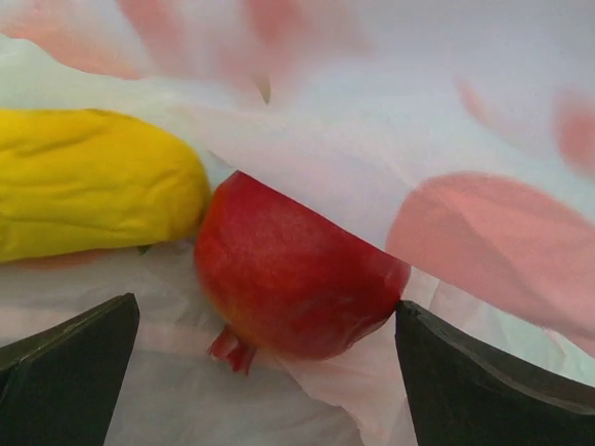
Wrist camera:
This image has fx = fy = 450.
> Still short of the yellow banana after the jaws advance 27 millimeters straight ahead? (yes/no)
No.
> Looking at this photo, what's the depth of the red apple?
130 millimeters.
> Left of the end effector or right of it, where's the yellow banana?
Left.
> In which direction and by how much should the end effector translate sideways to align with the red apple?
Right 9 millimeters.
